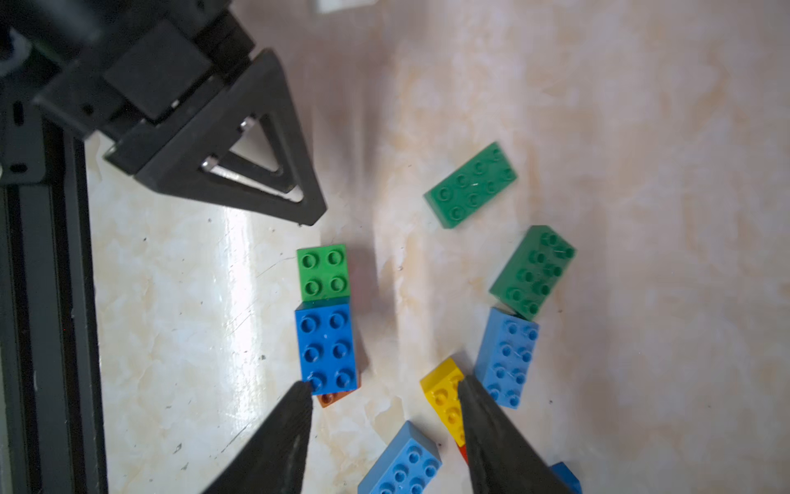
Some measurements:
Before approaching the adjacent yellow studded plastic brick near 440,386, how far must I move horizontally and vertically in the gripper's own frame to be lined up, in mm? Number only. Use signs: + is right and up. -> 40, -97
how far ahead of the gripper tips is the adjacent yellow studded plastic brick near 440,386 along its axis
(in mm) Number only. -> 78
